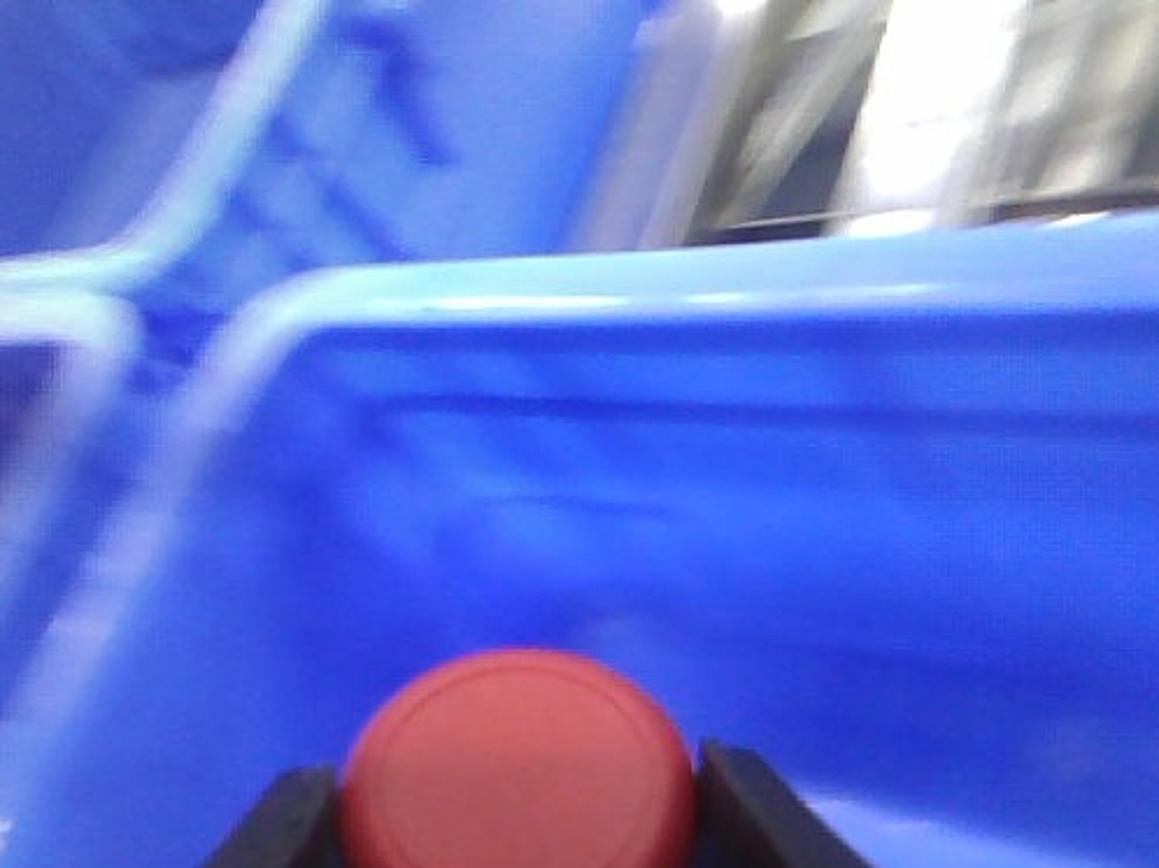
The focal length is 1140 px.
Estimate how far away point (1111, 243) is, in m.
0.160
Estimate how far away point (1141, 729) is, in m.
0.275
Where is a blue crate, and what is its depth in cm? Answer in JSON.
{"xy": [892, 506], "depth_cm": 23.3}
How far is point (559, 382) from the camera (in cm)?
23.5
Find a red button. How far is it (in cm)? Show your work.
Location: (515, 815)
Opposite edges: (340, 815), (694, 815)
Size in pixels = 694 - 340 = 354 px
True size: about 3.3 cm
Distance from the camera = focal length * true size / size in pixels = 1140 * 3.3 / 354 = 10.6 cm
